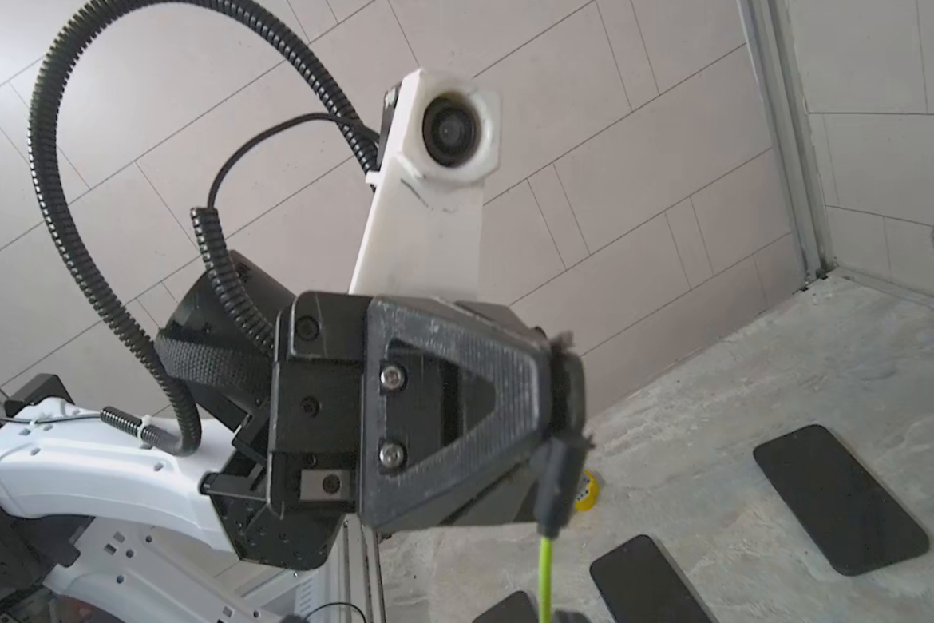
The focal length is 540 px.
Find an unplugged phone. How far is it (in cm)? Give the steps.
Position in the image: (853, 518)
Opposite edges: (804, 527), (871, 476)
Span in the image = √((871 − 804)² + (527 − 476)²) = 84 px
True span ≈ 7.7 cm
Depth = focal length × true span / span in the image = 540 × 7.7 / 84 = 49.5 cm
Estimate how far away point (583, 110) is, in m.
0.669
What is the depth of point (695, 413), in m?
0.657
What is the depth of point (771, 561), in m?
0.484
